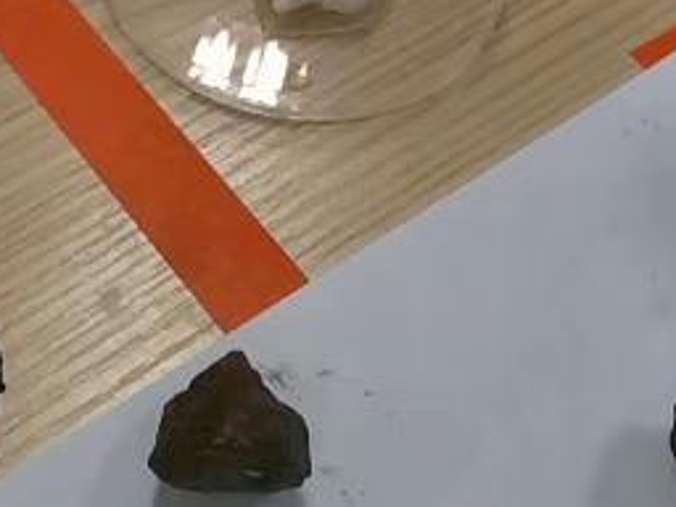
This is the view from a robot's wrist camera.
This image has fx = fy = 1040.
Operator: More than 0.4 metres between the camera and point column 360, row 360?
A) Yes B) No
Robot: B) No
